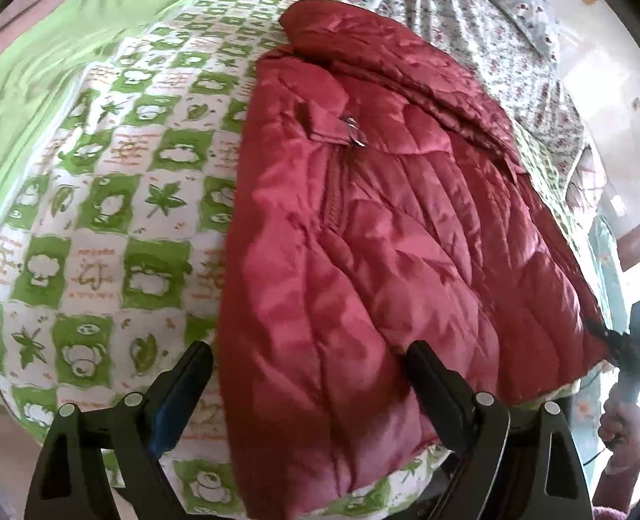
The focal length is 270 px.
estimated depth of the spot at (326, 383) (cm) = 7.5
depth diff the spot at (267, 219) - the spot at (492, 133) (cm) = -19.8
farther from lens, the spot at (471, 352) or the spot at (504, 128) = spot at (504, 128)
